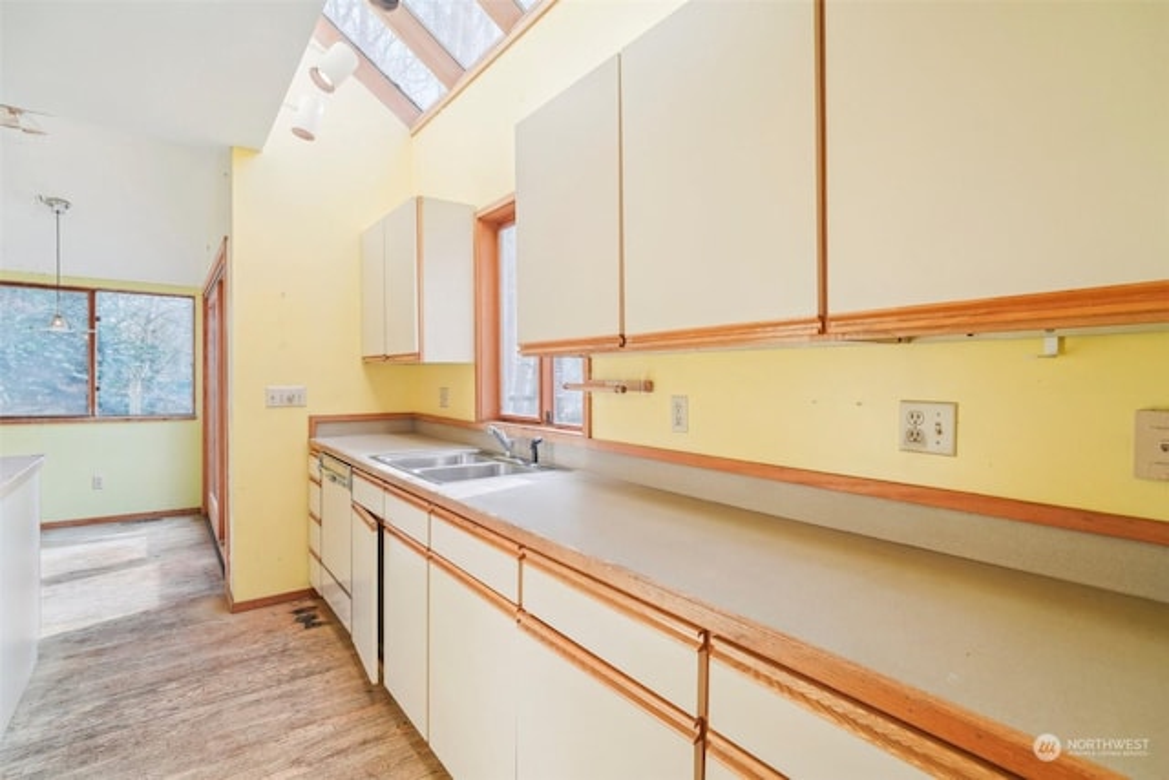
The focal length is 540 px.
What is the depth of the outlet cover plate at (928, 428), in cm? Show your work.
Opposite edges: (899, 428), (957, 428)
Actual span ≈ 11.9 cm
Span in pixels = 957 - 899 = 58 px
Depth = focal length × actual span / span in pixels = 540 × 11.9 / 58 = 110.8 cm
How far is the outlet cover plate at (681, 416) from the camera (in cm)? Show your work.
Opposite edges: (680, 394), (680, 433)
Actual span ≈ 12.1 cm
Span in pixels = 433 - 394 = 39 px
Depth = focal length × actual span / span in pixels = 540 × 12.1 / 39 = 167.5 cm
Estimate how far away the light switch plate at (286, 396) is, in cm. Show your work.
Opposite edges: (265, 396), (307, 395)
Actual span ≈ 23.5 cm
Span in pixels = √((307 - 265)² + (396 - 395)²) = 42 px
Depth = focal length × actual span / span in pixels = 540 × 23.5 / 42 = 302.1 cm
